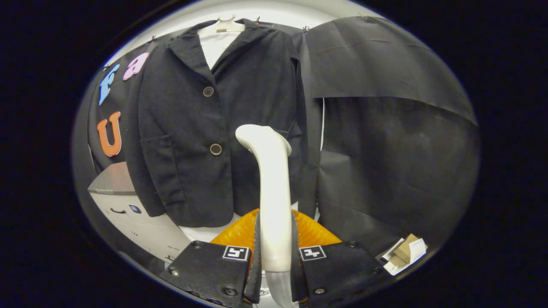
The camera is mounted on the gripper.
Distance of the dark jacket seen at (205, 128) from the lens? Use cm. roughly 22.5 cm
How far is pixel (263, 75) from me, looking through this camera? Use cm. roughly 25.2 cm
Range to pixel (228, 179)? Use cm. roughly 26.4 cm
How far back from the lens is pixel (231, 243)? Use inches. roughly 2.8 in
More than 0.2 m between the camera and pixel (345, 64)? yes
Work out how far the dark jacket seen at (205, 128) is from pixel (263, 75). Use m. roughly 0.180 m
